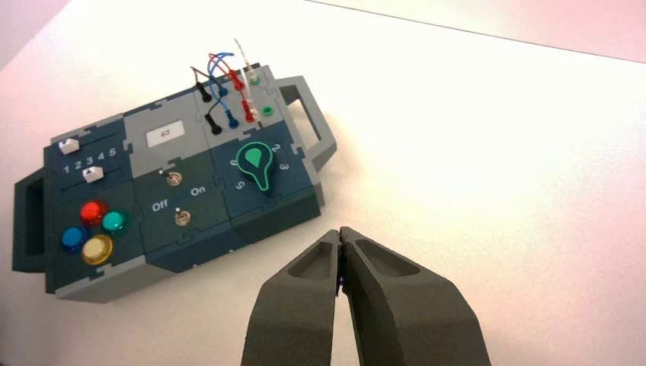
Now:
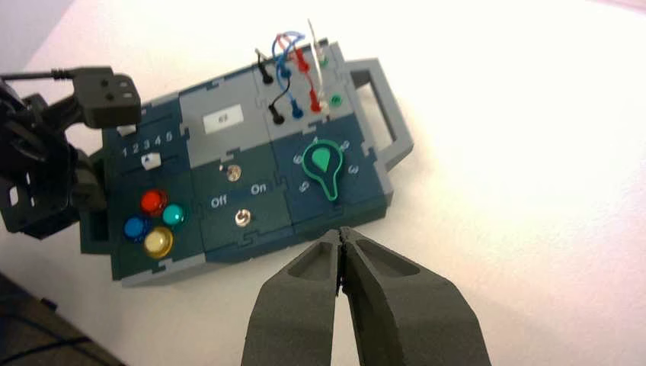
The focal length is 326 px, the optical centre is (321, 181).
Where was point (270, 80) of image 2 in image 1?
[208, 98]
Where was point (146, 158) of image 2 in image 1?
[88, 170]
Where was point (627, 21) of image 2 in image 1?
[502, 48]
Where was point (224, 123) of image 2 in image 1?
[166, 137]
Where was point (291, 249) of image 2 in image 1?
[235, 254]
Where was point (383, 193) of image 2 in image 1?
[311, 184]
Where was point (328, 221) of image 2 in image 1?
[263, 213]
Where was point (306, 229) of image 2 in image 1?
[243, 222]
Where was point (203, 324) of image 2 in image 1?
[146, 338]
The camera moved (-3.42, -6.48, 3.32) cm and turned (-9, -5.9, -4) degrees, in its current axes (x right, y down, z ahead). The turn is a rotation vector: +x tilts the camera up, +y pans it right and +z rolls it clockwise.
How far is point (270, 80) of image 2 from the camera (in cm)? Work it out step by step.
Same point in image 1: (208, 98)
Lens distortion: small
Corrected for the turn = (208, 98) rotated by (9, 5.9, 4) degrees = (247, 37)
Disparity in y = 37 - 80 = -43 px
Pixels from centre = 37 - 181 = -144 px
Depth = (focal length * move down - pixels from centre * move ahead) / disparity = (326 * (-6.48) - (-144) * 3.32) / (-43) = (-2112.48 - (-478.08)) / (-43) = -1634.4 / (-43) = 38.0 cm
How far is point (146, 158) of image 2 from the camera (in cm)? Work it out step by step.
Same point in image 1: (88, 170)
Lens distortion: small
Corrected for the turn = (88, 170) rotated by (9, 5.9, 4) degrees = (134, 106)
Disparity in y = 106 - 158 = -52 px
Pixels from centre = 106 - 181 = -75 px
Depth = (focal length * move down - pixels from centre * move ahead) / disparity = (326 * (-6.48) - (-75) * 3.32) / (-52) = (-2112.48 - (-249)) / (-52) = -1863.48 / (-52) = 35.8 cm
